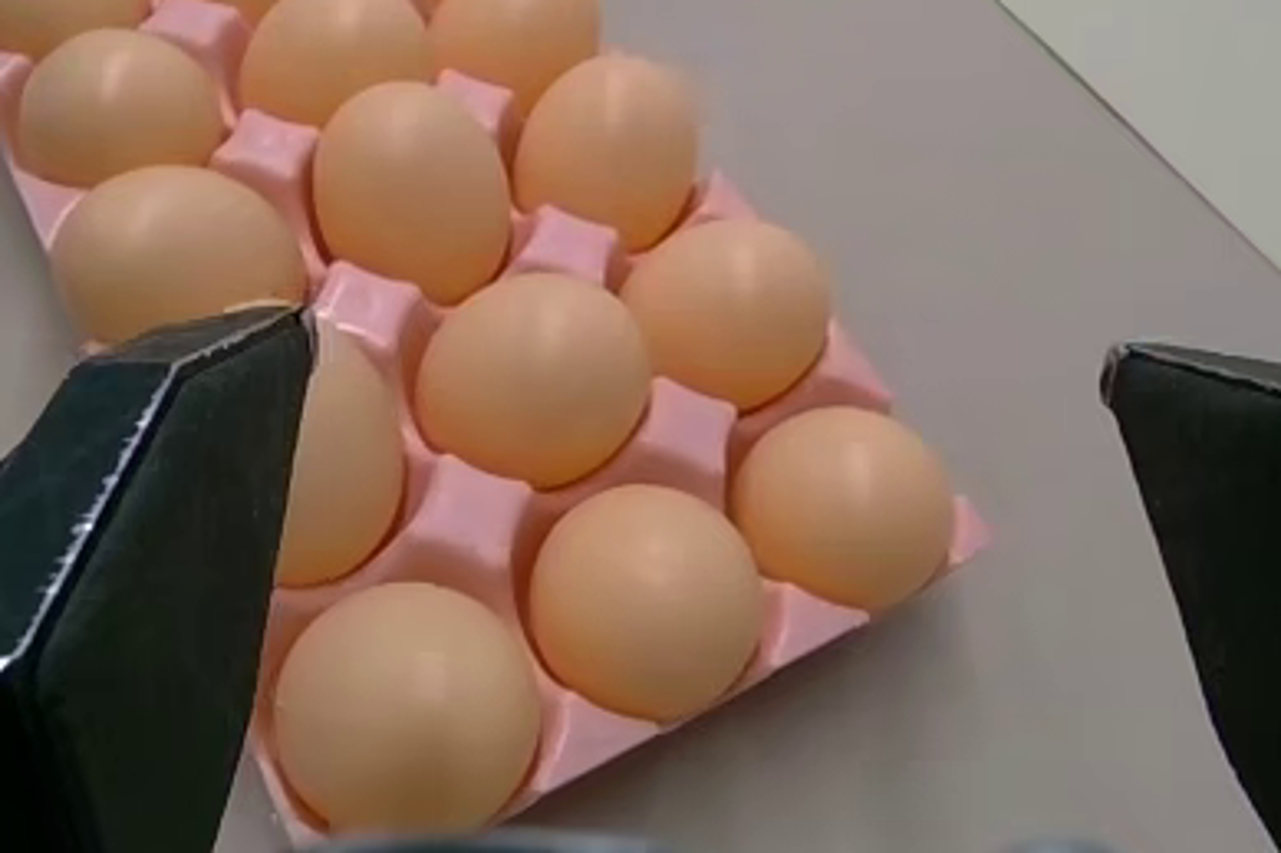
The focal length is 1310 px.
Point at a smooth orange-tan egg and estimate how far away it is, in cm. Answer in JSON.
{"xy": [406, 716], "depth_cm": 19.0}
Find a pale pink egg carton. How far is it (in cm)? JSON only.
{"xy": [472, 525], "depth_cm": 22.0}
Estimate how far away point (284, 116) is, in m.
0.28
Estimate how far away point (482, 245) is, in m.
0.26
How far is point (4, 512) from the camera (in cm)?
6.4
